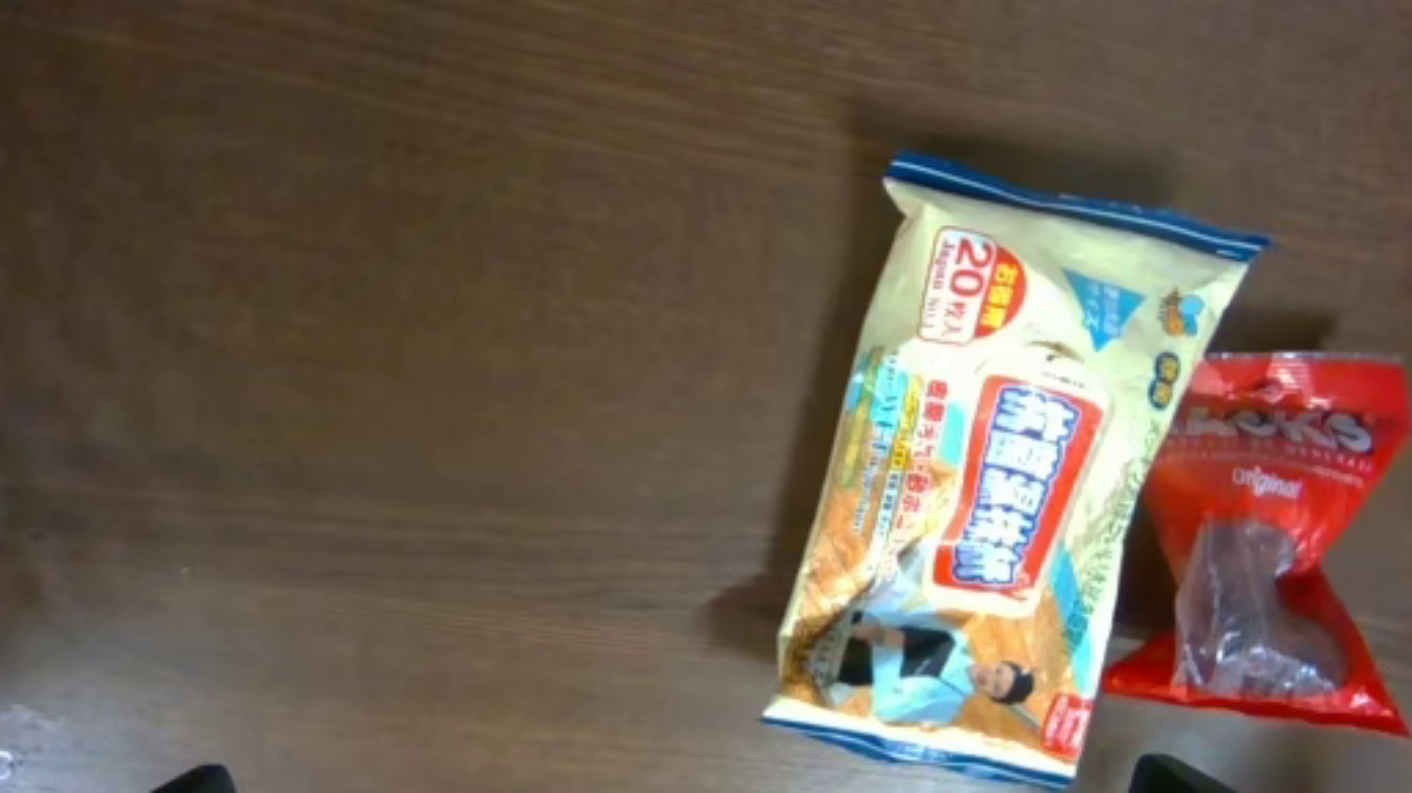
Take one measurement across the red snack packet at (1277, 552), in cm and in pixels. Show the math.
Physical size ≈ 14.4 cm
Endpoints: (1255, 714), (1304, 357)
Size in the image = √((1304 − 1255)² + (714 − 357)²) = 360 px
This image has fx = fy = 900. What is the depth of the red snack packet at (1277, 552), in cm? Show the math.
Depth = focal length × physical size ÷ size in the image = 900 × 14.4 ÷ 360 = 36.0 cm
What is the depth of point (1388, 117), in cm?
35.1
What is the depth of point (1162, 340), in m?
0.32
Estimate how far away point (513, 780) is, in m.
0.37
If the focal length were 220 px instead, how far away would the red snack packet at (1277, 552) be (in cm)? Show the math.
Depth = focal length × physical size ÷ size in the image = 220 × 14.4 ÷ 360 = 8.8 cm
